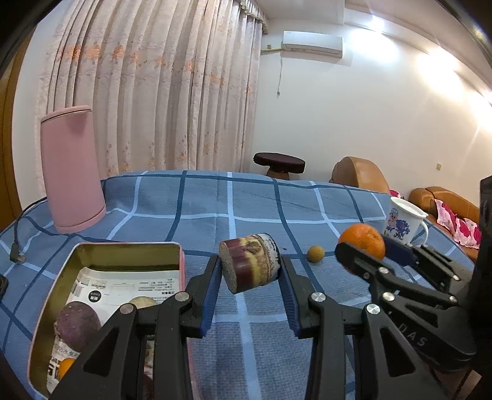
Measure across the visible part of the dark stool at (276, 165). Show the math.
True size ≈ 59.2 cm
Endpoints: (253, 161), (303, 171)
Apparent size = sqrt((303 - 253)^2 + (171 - 161)^2) = 51 px
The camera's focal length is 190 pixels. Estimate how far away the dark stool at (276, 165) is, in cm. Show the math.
Distance = focal length * true size / apparent size = 190 * 59.2 / 51 = 220.5 cm
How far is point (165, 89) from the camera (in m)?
1.004
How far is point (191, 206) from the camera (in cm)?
36.6
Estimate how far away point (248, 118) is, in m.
2.246
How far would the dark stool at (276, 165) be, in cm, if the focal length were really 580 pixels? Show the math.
Distance = focal length * true size / apparent size = 580 * 59.2 / 51 = 673.3 cm
